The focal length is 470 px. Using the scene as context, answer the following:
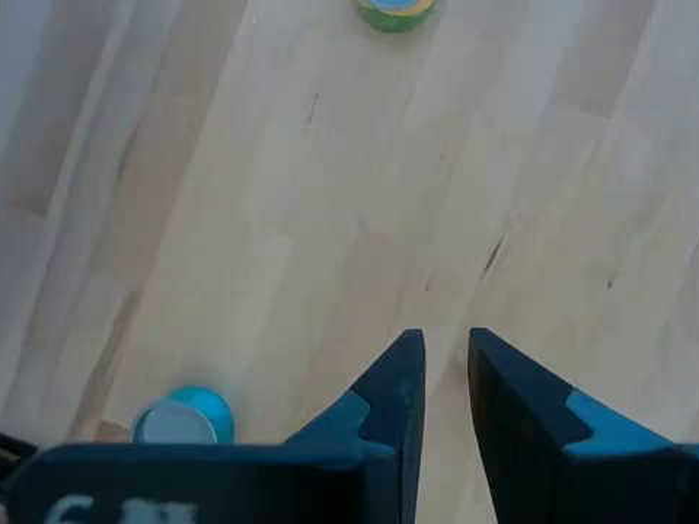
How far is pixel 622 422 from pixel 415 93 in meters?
0.326

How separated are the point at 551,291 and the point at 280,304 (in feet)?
0.675

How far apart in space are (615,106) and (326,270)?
9.74 inches

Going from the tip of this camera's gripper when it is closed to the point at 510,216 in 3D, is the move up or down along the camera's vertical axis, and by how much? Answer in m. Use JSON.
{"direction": "up", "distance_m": 0.055}

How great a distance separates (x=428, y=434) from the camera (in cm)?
35.5

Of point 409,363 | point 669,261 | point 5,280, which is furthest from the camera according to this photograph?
point 5,280

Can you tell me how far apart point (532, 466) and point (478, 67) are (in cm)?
33.7

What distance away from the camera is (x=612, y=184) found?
1.091 feet

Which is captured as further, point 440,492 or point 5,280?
point 5,280

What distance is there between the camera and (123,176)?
383mm

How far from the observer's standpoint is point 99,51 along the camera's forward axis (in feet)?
1.255

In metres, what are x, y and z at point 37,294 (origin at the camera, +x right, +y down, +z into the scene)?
(-0.244, 0.026, 0.394)

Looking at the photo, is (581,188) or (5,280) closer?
(581,188)

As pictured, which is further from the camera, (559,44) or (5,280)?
(5,280)

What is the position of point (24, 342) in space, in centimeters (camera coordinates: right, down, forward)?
(-25.5, 6.4, 39.6)

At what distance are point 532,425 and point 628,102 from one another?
13.84 inches

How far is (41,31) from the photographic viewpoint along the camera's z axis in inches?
15.28

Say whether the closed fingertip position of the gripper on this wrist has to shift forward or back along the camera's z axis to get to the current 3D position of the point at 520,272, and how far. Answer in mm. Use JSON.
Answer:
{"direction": "forward", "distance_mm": 235}

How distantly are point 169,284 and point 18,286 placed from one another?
12.2 cm

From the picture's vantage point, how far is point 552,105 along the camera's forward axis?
0.337m

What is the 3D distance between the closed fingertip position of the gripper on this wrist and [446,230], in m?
0.252

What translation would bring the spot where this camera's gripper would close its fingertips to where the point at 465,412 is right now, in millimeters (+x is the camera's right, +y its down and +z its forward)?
(67, 95, 243)

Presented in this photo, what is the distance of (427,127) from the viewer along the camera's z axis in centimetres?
35.0

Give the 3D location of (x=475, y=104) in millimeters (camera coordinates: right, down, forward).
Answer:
(94, -118, 345)

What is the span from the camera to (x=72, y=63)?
38.6 cm

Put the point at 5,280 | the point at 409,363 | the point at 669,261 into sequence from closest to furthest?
1. the point at 409,363
2. the point at 669,261
3. the point at 5,280

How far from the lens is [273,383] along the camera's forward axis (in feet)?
1.215
